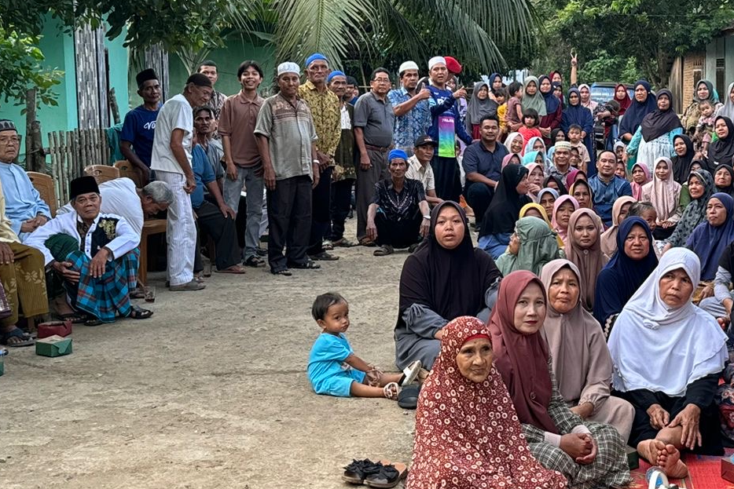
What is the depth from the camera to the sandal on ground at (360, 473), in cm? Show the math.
Edge pixels: (346, 482), (371, 460)
Actual size across the line of sight ≈ 13.8 cm
Size in pixels = √((371 - 346)² + (482 - 460)²) = 33 px
Focal length ≈ 1060 px
Distance = focal length · actual size / size in pixels = 1060 · 13.8 / 33 = 443.3 cm
